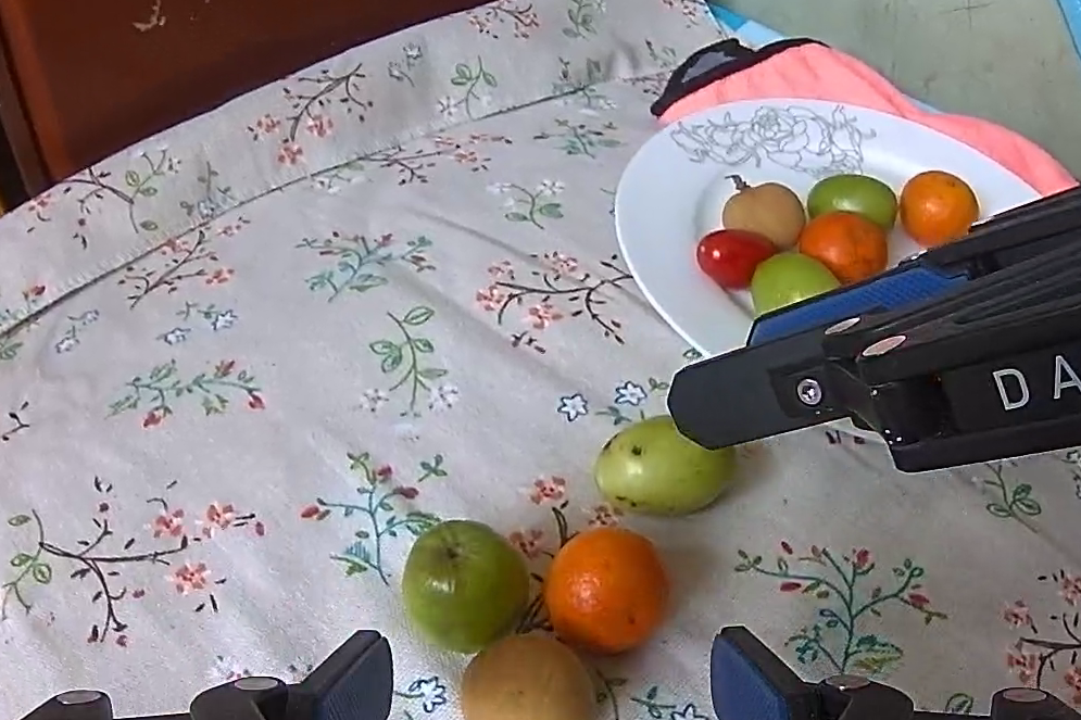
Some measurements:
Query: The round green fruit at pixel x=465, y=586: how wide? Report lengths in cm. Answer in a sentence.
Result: The round green fruit at pixel x=465, y=586 measures 2.9 centimeters across.
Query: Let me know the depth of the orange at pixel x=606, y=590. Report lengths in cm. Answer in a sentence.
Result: Along the camera's viewing axis, the orange at pixel x=606, y=590 is 18.0 centimeters out.
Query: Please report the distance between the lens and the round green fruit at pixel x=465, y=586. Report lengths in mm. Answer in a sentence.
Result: Measured from the camera, the round green fruit at pixel x=465, y=586 is 174 millimeters away.
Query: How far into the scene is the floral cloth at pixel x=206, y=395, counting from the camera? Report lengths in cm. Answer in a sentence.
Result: Along the camera's viewing axis, the floral cloth at pixel x=206, y=395 is 24.1 centimeters out.
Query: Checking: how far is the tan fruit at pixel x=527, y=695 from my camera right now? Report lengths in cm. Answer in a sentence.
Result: The distance from the camera to the tan fruit at pixel x=527, y=695 is 16.5 centimeters.
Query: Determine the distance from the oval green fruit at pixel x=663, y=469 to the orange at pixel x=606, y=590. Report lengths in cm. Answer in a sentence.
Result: Measured point to point, the oval green fruit at pixel x=663, y=469 and the orange at pixel x=606, y=590 are 3.7 centimeters apart.
